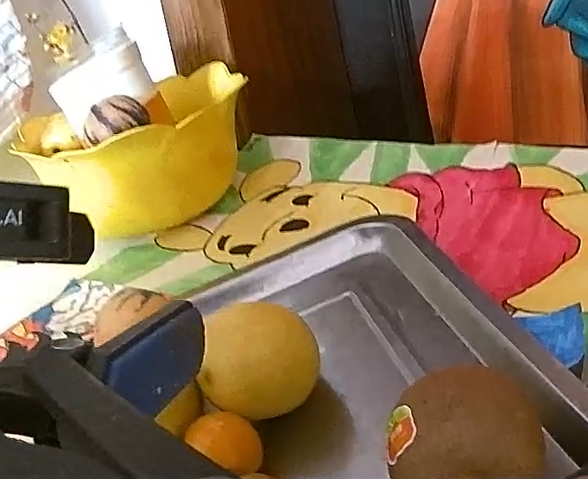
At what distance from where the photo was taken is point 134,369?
0.365 feet

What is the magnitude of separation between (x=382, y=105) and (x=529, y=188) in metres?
0.398

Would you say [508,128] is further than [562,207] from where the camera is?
Yes

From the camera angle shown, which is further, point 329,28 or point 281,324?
point 329,28

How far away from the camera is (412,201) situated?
48.4cm

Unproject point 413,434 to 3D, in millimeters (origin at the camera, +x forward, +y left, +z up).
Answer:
(207, -38, -66)

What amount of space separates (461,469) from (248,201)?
1.306 ft

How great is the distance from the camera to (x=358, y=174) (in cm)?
54.5

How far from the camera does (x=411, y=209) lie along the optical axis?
47.5cm

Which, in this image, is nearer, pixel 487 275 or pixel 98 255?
pixel 487 275

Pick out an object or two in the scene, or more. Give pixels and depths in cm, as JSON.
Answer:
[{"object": "yellow bowl", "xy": [149, 177], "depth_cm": 48.2}, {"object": "brown kiwi", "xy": [469, 425], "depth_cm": 19.9}, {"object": "metal tray", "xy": [391, 291], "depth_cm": 35.6}]

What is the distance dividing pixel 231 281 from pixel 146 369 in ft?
0.933

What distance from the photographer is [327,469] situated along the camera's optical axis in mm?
263

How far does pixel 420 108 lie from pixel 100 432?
767 millimetres

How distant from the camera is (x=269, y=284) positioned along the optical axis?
1.306 feet

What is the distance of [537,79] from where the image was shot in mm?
698

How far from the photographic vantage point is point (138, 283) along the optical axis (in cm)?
46.5

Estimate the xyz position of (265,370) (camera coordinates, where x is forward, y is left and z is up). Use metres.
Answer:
(0.276, 0.013, -0.057)
